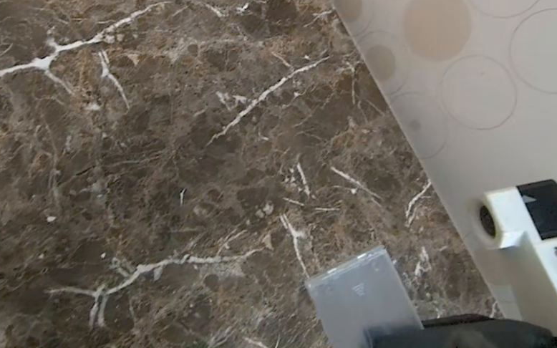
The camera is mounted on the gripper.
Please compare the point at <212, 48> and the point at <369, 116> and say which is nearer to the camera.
point at <212, 48>

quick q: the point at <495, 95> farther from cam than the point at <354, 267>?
Yes.

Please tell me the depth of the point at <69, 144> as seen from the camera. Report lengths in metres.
0.445

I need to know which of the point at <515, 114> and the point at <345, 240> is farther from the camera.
point at <515, 114>

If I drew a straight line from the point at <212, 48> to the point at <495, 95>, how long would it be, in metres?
0.418

